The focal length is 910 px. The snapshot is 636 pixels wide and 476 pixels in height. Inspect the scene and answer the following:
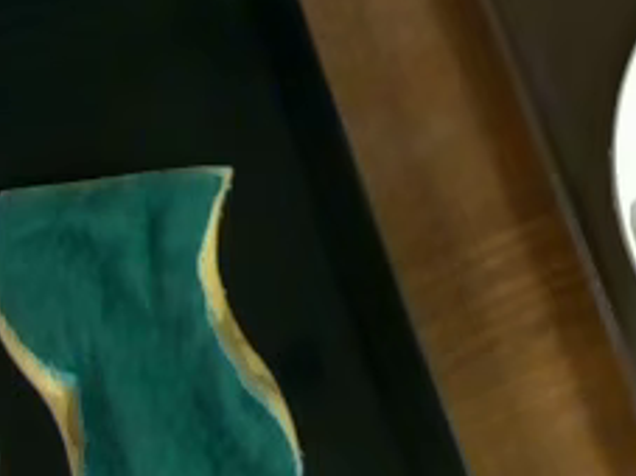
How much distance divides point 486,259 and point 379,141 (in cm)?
5.6

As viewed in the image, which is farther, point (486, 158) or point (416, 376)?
point (486, 158)

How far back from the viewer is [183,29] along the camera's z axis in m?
0.308

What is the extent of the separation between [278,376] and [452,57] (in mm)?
128

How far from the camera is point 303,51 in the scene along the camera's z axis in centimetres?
27.8

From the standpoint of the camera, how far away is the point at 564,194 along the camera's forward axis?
1.052ft

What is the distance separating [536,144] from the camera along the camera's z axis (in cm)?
32.7

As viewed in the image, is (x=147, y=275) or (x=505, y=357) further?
(x=505, y=357)

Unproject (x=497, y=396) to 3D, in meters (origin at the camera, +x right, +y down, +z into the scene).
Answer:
(0.063, 0.055, 0.318)

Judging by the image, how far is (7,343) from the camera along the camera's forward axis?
27.2 cm

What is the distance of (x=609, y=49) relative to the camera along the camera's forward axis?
13.17 inches

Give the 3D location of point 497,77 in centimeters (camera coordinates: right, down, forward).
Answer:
(6.7, -6.0, 33.0)

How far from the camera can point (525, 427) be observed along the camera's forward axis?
1.045ft

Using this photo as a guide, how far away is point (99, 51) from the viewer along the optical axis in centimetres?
30.5

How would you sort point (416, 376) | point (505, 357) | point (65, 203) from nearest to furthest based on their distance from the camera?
1. point (65, 203)
2. point (416, 376)
3. point (505, 357)

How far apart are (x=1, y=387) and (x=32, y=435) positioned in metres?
0.017

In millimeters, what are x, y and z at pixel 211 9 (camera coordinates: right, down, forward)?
(-35, -76, 306)

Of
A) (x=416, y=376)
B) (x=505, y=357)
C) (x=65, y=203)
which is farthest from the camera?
(x=505, y=357)

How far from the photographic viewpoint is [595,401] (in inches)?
12.72

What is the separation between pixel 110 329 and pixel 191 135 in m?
0.074

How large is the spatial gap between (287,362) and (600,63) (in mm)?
160

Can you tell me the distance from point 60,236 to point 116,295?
2.2 centimetres
